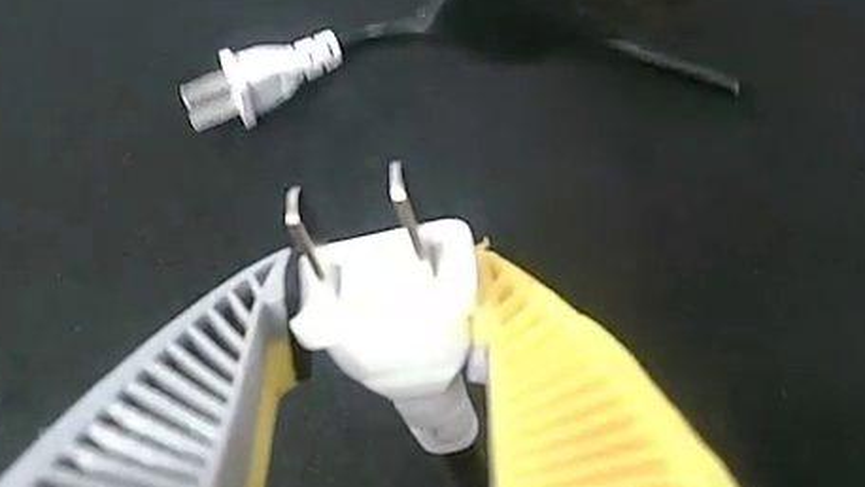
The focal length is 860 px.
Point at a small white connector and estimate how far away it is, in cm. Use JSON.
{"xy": [254, 80], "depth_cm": 26.8}
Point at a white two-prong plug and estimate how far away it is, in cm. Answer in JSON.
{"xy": [388, 297], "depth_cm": 11.0}
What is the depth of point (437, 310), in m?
0.11
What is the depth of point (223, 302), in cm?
10.6
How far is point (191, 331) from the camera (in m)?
0.10
